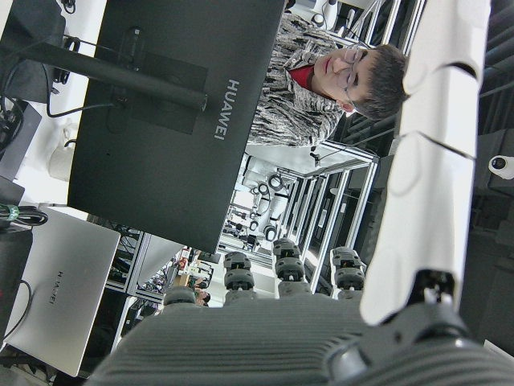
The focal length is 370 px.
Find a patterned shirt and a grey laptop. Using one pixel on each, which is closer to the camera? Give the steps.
Patterned shirt: at (295, 117), depth ~ 130.4 cm
Grey laptop: at (72, 252), depth ~ 80.8 cm
Compare the depths: 80.8 < 130.4
Answer: grey laptop
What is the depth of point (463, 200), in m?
0.091
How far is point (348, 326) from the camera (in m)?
0.098
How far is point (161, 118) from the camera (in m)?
0.679
